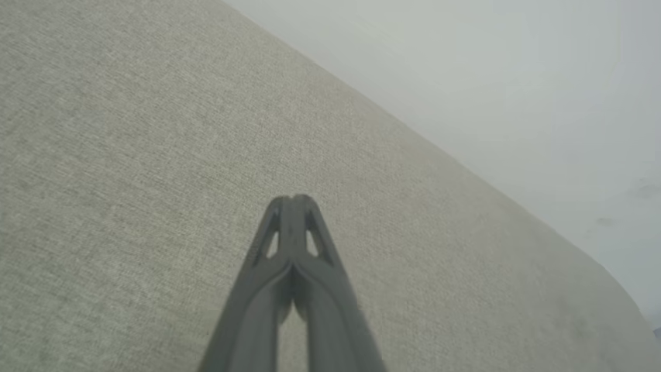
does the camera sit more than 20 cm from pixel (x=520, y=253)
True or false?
True
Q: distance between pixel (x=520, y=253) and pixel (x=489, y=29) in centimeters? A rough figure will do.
I get 35 cm.
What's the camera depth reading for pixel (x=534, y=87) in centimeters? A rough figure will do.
Its depth is about 63 cm.
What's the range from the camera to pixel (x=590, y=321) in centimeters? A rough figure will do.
Approximately 42 cm.
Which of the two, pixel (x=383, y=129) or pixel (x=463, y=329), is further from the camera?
The farther one is pixel (x=383, y=129).
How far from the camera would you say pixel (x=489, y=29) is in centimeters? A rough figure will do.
I'd estimate 58 cm.
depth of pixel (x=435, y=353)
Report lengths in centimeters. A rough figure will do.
Roughly 24 cm from the viewpoint.
